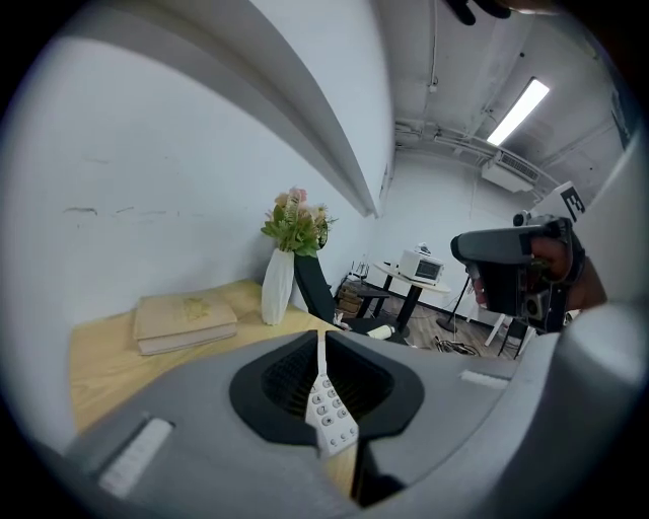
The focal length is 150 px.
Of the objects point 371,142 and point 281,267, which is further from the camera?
point 371,142

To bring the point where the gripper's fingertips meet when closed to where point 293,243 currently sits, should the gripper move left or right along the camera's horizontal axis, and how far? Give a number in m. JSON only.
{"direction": "left", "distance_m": 0.079}

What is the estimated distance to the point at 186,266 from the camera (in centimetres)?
36.5

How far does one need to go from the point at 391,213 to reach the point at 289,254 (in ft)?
10.451

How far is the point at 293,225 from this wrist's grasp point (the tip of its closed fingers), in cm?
25.8

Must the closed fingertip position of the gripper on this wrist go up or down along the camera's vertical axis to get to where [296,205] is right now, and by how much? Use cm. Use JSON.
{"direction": "up", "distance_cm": 17.2}

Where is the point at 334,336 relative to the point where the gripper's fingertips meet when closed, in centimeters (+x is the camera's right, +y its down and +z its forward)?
(-0.2, -0.2, -1.6)

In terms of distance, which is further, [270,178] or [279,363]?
[270,178]

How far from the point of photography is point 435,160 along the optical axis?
2558 mm

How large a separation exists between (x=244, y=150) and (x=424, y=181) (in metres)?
3.529

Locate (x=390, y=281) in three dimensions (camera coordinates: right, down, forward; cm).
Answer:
(87.4, 31.3, 190.4)

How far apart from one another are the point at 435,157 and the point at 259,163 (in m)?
3.834

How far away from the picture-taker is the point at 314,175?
84.3 cm

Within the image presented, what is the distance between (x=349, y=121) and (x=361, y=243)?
2244mm

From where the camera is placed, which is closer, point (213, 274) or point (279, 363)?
point (279, 363)

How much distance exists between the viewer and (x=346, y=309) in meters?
2.143

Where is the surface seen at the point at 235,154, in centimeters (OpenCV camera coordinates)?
(-28.3, -33.1, 39.5)

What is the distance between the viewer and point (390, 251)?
10.076 ft

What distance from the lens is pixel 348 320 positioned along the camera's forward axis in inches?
41.26

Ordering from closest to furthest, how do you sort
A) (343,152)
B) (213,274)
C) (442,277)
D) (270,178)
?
1. (213,274)
2. (270,178)
3. (343,152)
4. (442,277)

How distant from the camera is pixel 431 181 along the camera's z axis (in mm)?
2650

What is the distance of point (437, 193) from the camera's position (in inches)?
103.45

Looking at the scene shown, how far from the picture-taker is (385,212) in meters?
3.055

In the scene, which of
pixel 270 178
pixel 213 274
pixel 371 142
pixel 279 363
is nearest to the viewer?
pixel 279 363

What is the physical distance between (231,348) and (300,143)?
843 millimetres

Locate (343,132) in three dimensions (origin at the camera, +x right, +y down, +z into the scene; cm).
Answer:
(9.3, -61.7, 62.6)

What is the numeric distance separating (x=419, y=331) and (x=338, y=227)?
6.417 ft
